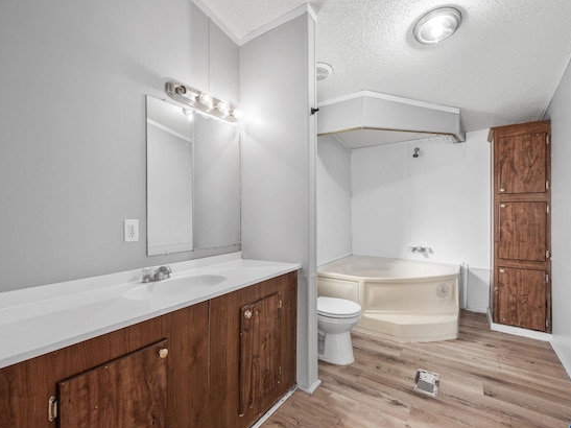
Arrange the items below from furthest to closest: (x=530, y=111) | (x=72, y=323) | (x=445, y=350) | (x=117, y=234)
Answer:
(x=530, y=111), (x=445, y=350), (x=117, y=234), (x=72, y=323)

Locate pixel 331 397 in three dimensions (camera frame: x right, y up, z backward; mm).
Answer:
(301, -1213, -1820)

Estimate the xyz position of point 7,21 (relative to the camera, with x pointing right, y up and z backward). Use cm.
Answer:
(-104, 72, -99)

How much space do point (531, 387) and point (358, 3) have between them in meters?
2.81

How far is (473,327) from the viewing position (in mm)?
3026

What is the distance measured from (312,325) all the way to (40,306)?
4.86 feet

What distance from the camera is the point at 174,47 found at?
1626mm

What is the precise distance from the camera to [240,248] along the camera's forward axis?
2091 millimetres

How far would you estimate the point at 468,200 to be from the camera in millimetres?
3614

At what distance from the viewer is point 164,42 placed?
1.57 meters

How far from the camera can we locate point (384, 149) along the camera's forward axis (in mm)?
4158

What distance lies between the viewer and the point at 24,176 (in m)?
1.03

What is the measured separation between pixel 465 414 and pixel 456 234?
2.49 metres

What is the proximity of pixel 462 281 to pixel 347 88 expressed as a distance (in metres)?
2.83

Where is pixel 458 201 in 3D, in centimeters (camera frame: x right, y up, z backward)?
(228, 16, -367)

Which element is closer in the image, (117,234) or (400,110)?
(117,234)

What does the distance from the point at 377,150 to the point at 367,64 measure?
6.80 feet

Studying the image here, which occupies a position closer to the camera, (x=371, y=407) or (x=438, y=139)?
(x=371, y=407)

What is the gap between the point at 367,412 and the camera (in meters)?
1.68

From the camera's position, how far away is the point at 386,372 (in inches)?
83.5

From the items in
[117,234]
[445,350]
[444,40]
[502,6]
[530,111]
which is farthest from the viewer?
[530,111]

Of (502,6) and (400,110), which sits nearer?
(502,6)

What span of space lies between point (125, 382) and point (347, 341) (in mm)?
1807
